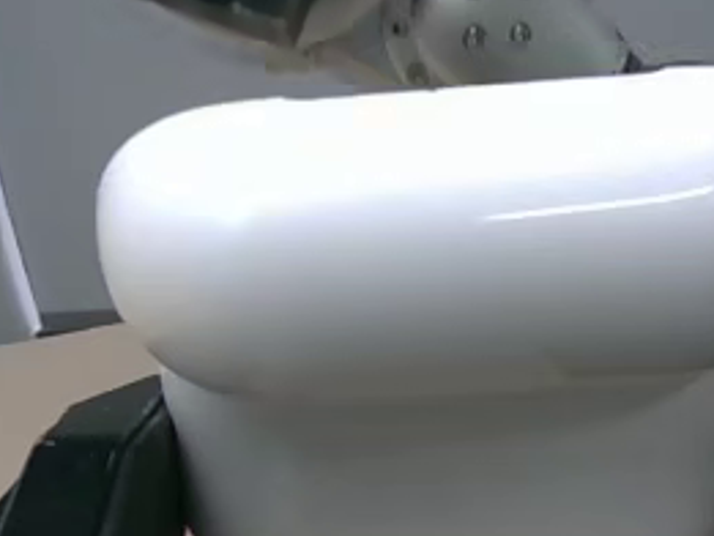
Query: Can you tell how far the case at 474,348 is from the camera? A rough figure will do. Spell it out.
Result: seven centimetres
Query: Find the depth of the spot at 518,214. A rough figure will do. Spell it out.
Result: seven centimetres
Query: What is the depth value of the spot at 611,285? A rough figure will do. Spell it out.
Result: seven centimetres
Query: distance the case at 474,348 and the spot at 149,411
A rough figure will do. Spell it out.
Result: three centimetres
